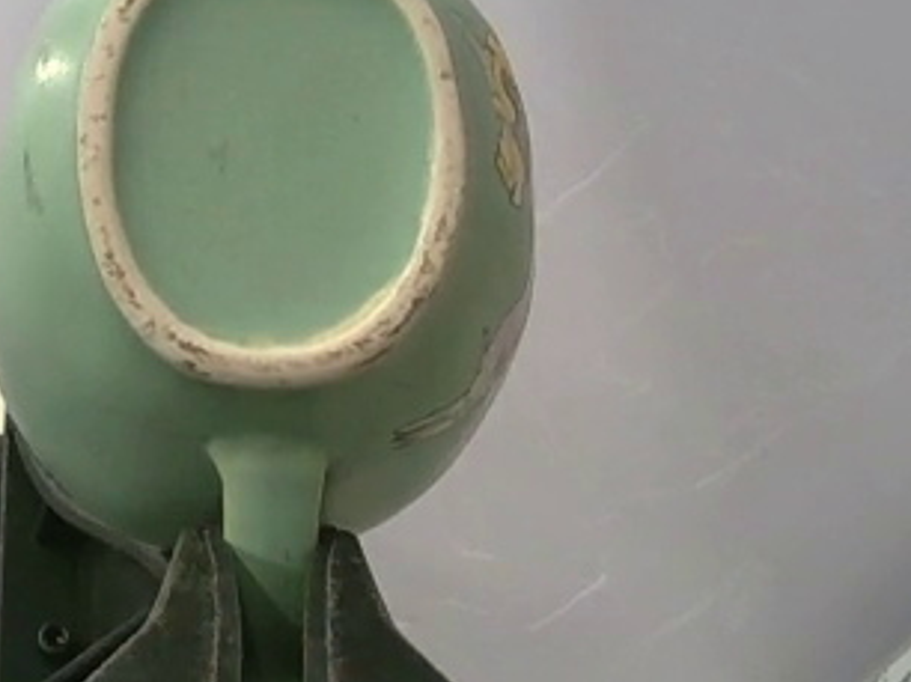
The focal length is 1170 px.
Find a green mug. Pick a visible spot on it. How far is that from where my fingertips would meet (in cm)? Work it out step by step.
Where the fingertips would meet: pixel (281, 560), depth ≈ 14.9 cm
Green mug: pixel (263, 254), depth ≈ 12.6 cm
Forward = object depth − fingertip depth = 12.6 − 14.9 = -2.3 cm
Right of the fingertips ≈ -0.2 cm
Down from the fingertips ≈ -3.6 cm
Straight-line distance = √(forward² + right² + down²) = √((-2.3)² + (-0.2)² + (-3.6)²) = 4.3 cm
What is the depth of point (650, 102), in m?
0.65
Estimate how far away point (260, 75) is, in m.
0.13
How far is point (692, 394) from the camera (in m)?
0.69
